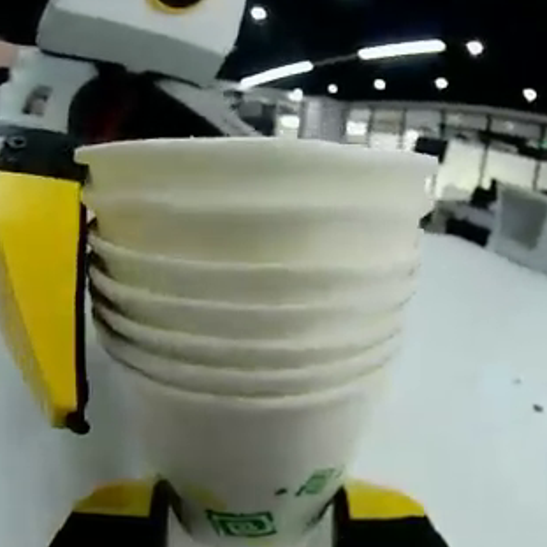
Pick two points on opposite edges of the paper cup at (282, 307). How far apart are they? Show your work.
Actual size ≈ 5.9 cm
Edges: (108, 301), (400, 312)
Apparent size = √((400 − 108)² + (312 − 301)²) = 292 px
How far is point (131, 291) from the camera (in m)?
0.068
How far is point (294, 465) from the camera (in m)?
0.078
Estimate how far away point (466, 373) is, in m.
0.239
